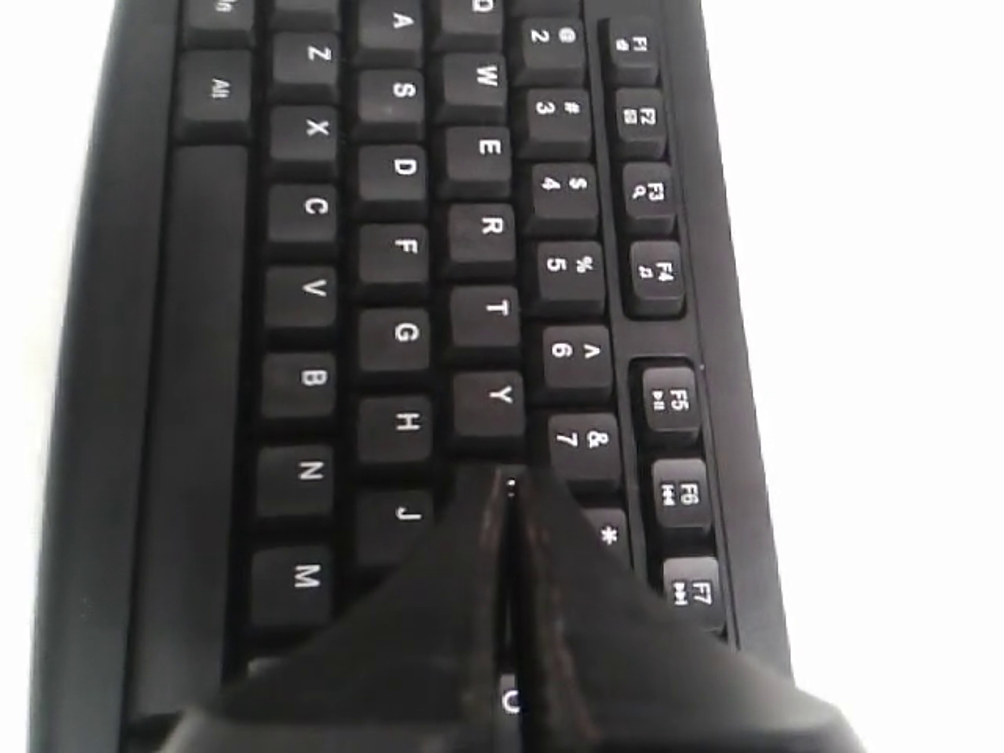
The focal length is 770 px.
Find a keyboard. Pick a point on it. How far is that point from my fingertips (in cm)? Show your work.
Where the fingertips would meet: pixel (511, 562), depth ≈ 12.0 cm
Keyboard: pixel (402, 242), depth ≈ 16.5 cm
Ahead = object depth − fingertip depth = 16.5 − 12.0 = 4.5 cm
Right of the fingertips ≈ -2.3 cm
Down from the fingertips ≈ -5.6 cm
Distance = √(ahead² + right² + down²) = √(4.5² + (-2.3)² + (-5.6)²) = 7.5 cm
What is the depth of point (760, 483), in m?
0.16
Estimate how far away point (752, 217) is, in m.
0.20
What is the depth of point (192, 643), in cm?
14.1
